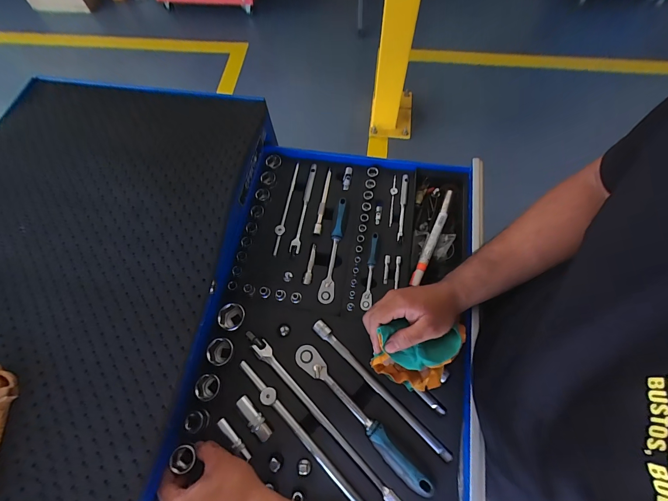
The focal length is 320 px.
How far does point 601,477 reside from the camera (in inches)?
7.94

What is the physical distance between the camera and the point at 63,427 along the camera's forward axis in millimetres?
374

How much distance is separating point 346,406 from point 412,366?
0.113 m

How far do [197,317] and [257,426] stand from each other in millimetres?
172

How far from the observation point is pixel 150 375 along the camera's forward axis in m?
0.391

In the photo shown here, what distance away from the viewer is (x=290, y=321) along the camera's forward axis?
48.9cm

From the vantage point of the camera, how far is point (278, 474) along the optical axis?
40.6 cm

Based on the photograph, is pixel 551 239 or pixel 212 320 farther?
pixel 212 320

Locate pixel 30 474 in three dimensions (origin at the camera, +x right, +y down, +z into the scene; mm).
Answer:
(-343, 253, 357)

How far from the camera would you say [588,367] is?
0.742 ft

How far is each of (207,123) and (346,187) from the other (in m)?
0.255

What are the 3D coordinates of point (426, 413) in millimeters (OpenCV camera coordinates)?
(127, 224, 435)

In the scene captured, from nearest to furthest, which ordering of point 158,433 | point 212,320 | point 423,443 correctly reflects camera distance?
point 158,433
point 423,443
point 212,320

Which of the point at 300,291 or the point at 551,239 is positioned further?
the point at 300,291

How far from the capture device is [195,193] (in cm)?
46.4

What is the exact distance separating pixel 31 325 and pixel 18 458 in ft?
0.518

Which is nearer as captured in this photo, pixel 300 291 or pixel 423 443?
pixel 423 443

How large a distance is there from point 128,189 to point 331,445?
47.3cm

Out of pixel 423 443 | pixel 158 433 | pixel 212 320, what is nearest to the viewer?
pixel 158 433

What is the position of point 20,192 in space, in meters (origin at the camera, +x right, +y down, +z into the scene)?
(-0.501, -0.093, 0.505)

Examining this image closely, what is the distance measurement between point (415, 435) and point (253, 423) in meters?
0.221

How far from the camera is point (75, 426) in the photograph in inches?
14.69

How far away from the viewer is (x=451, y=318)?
1.351 feet
